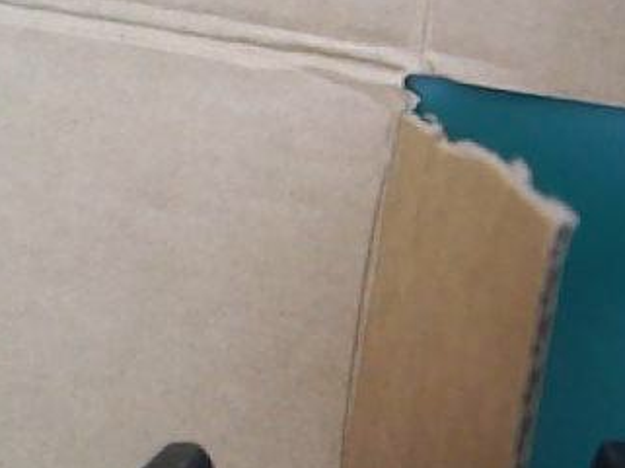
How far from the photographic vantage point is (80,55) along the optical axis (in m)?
0.169

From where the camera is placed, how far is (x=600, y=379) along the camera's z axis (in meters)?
0.165

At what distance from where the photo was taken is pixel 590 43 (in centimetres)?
15.1

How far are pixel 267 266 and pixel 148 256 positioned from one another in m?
0.022

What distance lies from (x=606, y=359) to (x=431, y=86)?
5.6 cm

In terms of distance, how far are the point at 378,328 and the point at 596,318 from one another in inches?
1.50

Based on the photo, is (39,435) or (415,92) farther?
(39,435)

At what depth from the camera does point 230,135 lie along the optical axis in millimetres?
168

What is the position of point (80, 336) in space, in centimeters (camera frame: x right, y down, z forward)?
(-4.3, 1.9, 18.5)

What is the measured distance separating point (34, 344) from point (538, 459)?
9.7 centimetres

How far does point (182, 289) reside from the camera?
0.178 m

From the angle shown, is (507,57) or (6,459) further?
(6,459)

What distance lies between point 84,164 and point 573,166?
8.5 centimetres

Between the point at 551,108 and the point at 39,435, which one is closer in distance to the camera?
the point at 551,108

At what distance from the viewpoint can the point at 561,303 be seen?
16.3 cm

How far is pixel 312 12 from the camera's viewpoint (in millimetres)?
159

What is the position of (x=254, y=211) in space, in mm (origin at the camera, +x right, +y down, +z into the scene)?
(-10, -4, 171)

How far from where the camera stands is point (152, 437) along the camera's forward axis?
0.617 feet

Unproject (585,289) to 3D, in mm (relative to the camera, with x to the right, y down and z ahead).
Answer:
(47, 9, 161)

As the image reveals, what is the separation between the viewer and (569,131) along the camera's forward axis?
15.5cm
